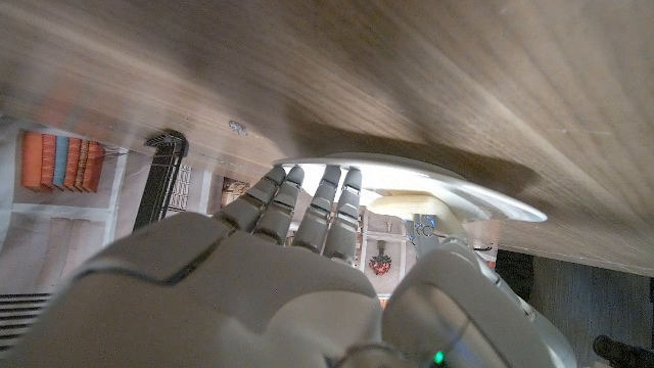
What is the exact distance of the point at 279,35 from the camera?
0.05 meters

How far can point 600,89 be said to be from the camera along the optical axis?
4.9 cm

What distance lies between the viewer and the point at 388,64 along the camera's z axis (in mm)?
55

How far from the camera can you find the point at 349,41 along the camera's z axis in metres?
0.05

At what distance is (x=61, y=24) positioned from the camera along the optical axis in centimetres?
6.7

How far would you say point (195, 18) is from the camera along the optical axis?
0.178ft

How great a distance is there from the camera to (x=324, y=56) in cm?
5.6

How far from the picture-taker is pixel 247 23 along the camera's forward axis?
52mm
